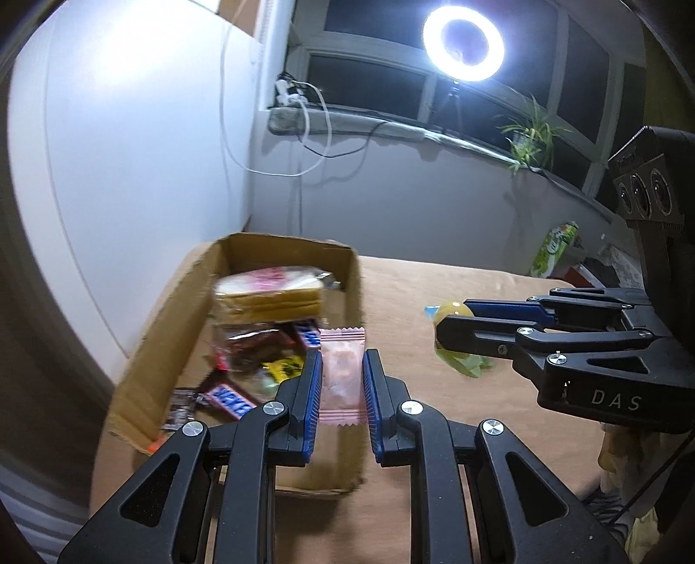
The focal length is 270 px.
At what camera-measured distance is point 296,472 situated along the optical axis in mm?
164

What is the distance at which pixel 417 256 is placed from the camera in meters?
0.887

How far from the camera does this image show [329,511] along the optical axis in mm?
145

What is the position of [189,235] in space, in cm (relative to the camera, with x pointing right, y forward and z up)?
(-24.3, 36.9, 8.3)

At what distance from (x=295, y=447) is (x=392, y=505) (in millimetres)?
158

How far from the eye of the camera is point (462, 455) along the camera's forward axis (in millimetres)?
61

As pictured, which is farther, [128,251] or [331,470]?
[128,251]

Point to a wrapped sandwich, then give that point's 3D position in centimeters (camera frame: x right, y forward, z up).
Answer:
[269, 295], at (-6.3, 22.7, -0.6)

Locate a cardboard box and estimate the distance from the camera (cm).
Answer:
[174, 330], 20.5 cm

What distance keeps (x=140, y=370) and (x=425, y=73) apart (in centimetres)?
164.2

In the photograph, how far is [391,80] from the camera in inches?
43.41

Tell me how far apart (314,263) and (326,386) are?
225 mm

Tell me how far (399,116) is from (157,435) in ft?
5.250

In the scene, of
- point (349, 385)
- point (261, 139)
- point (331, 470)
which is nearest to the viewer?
point (349, 385)

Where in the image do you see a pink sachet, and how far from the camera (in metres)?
[342, 378], 0.112 metres

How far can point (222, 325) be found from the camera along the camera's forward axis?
0.723 feet

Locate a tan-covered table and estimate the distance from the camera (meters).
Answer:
(405, 318), 0.320 meters

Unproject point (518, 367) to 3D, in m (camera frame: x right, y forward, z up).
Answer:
(0.065, 0.081, -0.029)

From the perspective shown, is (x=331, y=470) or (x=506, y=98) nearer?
(x=331, y=470)

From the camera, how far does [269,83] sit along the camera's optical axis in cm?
59.6

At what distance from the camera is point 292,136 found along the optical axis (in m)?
0.625
